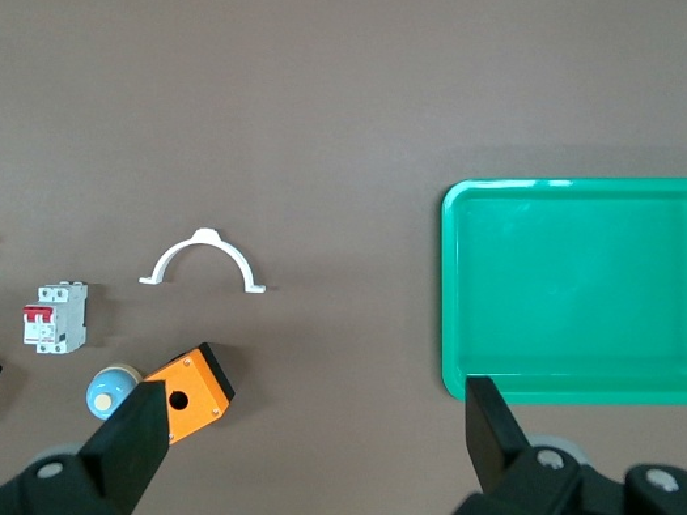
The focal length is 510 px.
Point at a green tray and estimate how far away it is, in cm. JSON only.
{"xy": [586, 285], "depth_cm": 61.6}
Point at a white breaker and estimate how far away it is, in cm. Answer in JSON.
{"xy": [54, 322], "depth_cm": 56.5}
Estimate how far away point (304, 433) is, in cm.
62.3
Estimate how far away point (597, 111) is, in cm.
61.7
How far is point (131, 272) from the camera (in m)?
0.630
